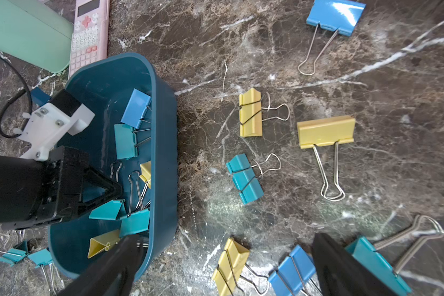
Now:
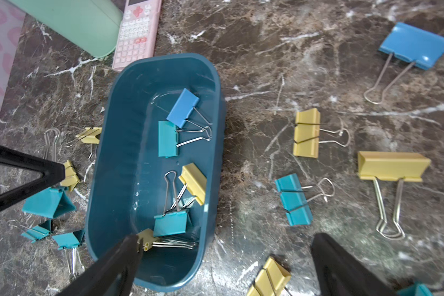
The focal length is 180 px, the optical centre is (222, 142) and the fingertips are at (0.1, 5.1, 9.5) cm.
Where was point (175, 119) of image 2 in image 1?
[130, 120]
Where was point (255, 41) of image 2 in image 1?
[198, 33]
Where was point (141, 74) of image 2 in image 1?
[89, 81]
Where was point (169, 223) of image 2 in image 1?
[133, 222]
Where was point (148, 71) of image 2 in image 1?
[95, 77]
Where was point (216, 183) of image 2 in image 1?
[172, 177]
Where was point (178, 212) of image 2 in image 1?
[142, 210]
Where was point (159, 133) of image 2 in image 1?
[116, 136]
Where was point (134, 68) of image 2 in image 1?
[79, 76]
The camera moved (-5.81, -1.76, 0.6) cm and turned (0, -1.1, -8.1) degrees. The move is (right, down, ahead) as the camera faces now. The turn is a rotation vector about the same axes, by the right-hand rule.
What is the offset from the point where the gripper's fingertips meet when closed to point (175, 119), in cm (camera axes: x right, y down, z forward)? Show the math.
Same point in image 1: (130, 120)
Lens distortion: small
Corrected for the turn = (130, 120) rotated by (0, 1.1, 8.1) degrees = (138, 108)
Disparity in x = 138 - 175 = -37 px
Pixels from centre = 138 - 222 = -84 px
Depth = (focal length * move right - pixels from centre * move ahead) / disparity = (180 * (-5.81) - (-84) * 0.6) / (-37) = (-1045.8 - (-50.4)) / (-37) = -995.4 / (-37) = 26.9 cm
Right of the camera ≈ -7.1 cm
Down from the camera ≈ -3.3 cm
Offset = (right, down, depth) - fingertips = (-7.1, -3.3, 26.9) - (0.1, 5.1, 9.5) = (-7.2, -8.4, 17.4) cm
Between the fingers? no
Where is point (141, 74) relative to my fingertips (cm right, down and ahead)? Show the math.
Same point in image 1: (89, 81)
Lens distortion: small
Corrected for the turn = (89, 81) rotated by (0, 1.1, 8.1) degrees = (104, 64)
Disparity in x = 104 - 141 = -37 px
Pixels from centre = 104 - 222 = -118 px
Depth = (focal length * move right - pixels from centre * move ahead) / disparity = (180 * (-5.81) - (-118) * 0.6) / (-37) = (-1045.8 - (-70.8)) / (-37) = -975 / (-37) = 26.4 cm
Right of the camera ≈ -12.0 cm
Down from the camera ≈ -9.4 cm
Offset = (right, down, depth) - fingertips = (-12.0, -9.4, 26.4) - (0.1, 5.1, 9.5) = (-12.1, -14.5, 16.9) cm
Between the fingers? no
